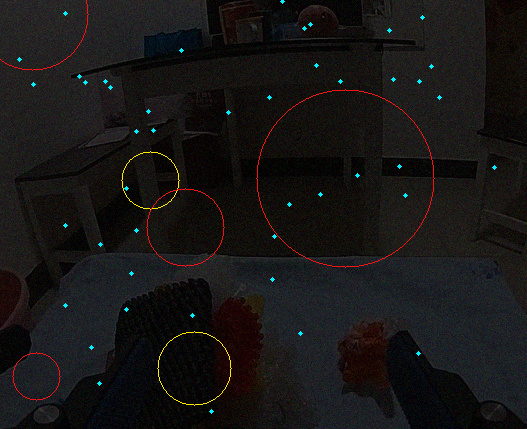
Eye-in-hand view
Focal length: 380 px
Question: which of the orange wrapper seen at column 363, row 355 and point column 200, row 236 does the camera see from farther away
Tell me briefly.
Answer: Point column 200, row 236 is more distant.

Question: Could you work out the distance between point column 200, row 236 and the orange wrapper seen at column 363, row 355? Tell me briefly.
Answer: Straight line: 1.37 m.

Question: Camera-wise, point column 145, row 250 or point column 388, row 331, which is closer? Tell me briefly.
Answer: Looks like point column 388, row 331.

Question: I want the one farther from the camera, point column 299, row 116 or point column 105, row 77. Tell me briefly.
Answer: Point column 299, row 116, it's more distant.

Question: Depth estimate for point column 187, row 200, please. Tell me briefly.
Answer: Roughly 1.95 m from the viewpoint.

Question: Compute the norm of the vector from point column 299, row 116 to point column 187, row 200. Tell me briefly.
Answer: 0.76 m or so.

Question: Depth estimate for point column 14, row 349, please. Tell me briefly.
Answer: The depth is 0.14 m.

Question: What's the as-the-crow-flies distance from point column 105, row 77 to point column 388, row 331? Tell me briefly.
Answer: About 1.77 m, straight-line.

